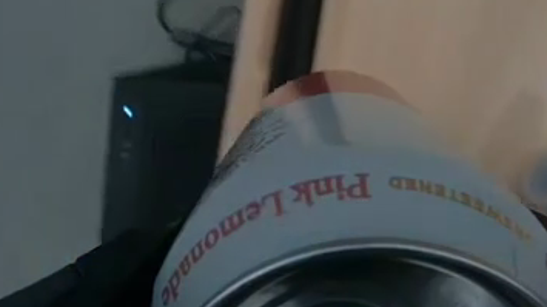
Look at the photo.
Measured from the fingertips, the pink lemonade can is 5.2 centimetres away.
